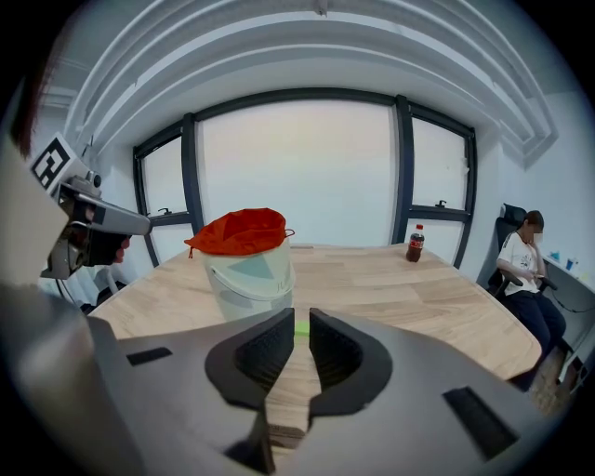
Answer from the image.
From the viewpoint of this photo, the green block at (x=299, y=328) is 262 mm away.
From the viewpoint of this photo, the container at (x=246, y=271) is 204 mm away.
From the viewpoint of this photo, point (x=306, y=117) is 820 mm away.
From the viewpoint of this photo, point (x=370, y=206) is 985 mm away.
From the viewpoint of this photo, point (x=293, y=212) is 1047 mm away.
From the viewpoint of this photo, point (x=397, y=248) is 654 mm away.
